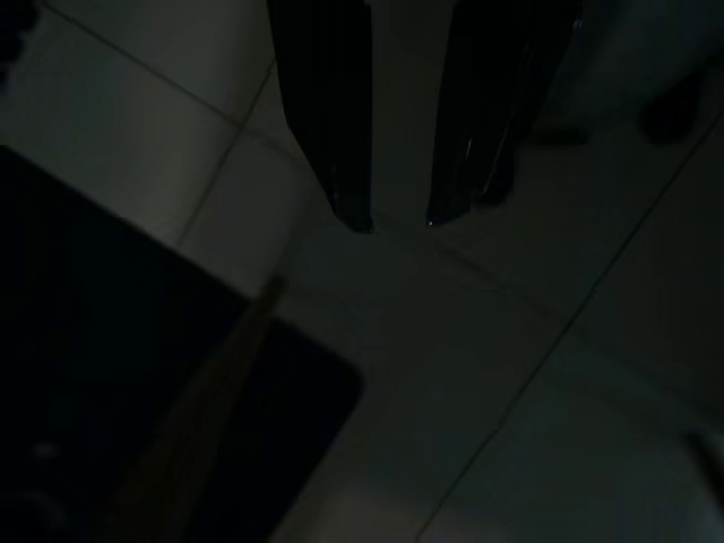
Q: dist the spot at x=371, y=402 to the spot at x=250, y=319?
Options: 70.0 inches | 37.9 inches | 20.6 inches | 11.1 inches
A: 11.1 inches
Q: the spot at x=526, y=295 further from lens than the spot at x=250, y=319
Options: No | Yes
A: Yes
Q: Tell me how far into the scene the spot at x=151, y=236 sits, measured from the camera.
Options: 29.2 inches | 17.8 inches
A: 29.2 inches
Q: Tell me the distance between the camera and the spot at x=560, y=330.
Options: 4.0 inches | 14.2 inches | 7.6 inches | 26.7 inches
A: 26.7 inches
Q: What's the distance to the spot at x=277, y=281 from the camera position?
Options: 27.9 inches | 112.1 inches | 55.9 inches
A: 27.9 inches
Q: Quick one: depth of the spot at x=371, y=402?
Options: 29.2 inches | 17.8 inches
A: 29.2 inches
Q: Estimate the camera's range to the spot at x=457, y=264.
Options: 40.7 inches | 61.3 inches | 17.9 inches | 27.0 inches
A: 27.0 inches
